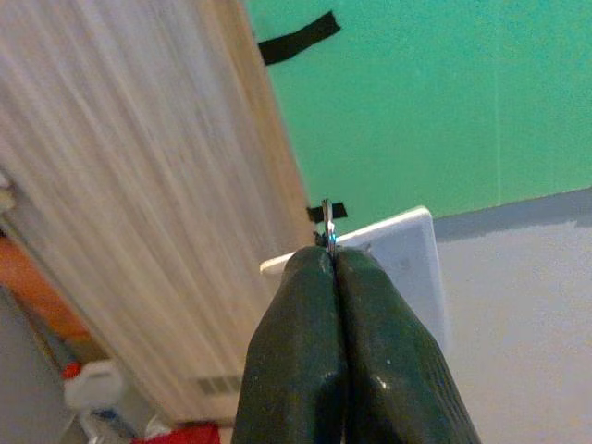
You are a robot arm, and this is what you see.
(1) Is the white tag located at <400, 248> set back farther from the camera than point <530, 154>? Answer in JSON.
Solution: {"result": false}
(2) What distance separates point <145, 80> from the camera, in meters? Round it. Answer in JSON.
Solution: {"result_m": 0.51}
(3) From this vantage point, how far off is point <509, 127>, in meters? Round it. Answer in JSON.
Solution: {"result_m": 0.32}
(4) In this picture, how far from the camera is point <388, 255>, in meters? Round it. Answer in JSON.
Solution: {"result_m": 0.12}
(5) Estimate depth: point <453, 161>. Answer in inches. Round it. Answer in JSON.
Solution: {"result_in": 14}
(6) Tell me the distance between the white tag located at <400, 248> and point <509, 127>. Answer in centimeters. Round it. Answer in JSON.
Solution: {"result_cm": 27}
